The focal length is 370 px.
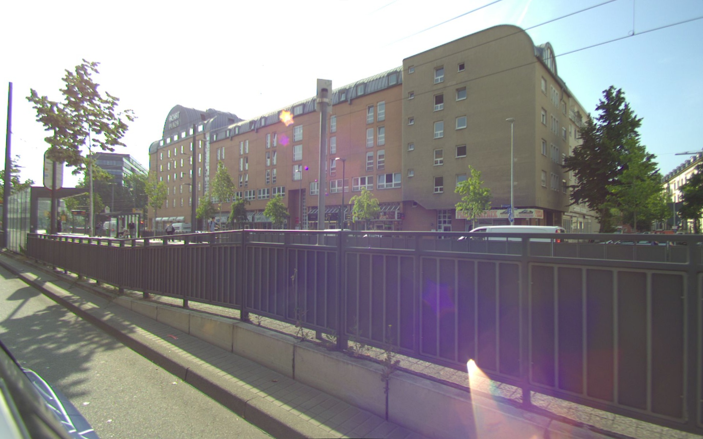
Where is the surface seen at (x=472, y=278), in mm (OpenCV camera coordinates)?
(3880, 1814, 11239)

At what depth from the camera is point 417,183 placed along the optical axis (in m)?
38.0

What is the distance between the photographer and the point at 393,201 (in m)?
40.7

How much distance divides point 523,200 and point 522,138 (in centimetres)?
513

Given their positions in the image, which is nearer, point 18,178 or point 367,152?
point 18,178

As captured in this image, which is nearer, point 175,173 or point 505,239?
point 505,239

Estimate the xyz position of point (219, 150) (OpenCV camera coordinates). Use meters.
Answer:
(-23.37, -12.16, 67.39)

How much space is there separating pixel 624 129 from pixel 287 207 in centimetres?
3960

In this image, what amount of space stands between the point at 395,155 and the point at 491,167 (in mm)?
11113

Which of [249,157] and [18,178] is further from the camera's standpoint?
[249,157]

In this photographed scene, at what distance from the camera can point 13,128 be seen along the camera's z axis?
21.8 meters

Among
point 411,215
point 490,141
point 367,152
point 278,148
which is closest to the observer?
point 490,141

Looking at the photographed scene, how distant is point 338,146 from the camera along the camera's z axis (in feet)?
153

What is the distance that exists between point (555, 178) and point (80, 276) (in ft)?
125

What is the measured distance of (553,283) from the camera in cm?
972

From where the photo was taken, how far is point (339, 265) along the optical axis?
15.0 meters

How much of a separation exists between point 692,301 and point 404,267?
291 inches

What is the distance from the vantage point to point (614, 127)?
3206 cm

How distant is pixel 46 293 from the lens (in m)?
7.65

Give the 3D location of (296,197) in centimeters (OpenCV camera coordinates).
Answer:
(-729, -304, 5403)

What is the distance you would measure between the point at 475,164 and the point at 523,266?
76.7 ft

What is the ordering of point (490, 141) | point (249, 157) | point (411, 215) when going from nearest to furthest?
point (490, 141) → point (411, 215) → point (249, 157)

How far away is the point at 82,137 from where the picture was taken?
1025 cm
